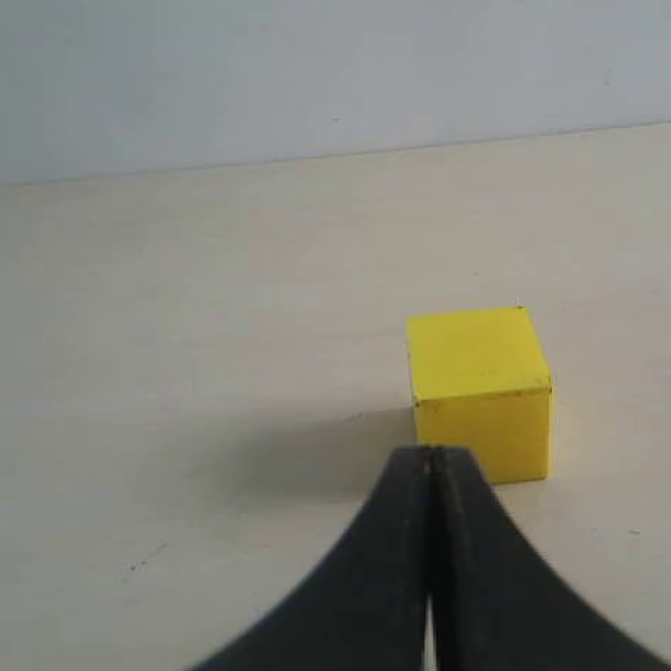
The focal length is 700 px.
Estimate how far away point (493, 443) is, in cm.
31.6
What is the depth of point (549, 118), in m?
0.66
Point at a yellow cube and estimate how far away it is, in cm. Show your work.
Location: (479, 369)
Edge pixels: (414, 402), (550, 391)
Span in pixels = sqrt((550 - 414)^2 + (402 - 391)^2) = 136 px
True span ≈ 5.8 cm
Depth = focal length * true span / span in pixels = 700 * 5.8 / 136 = 29.9 cm
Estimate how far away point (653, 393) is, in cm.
37.7
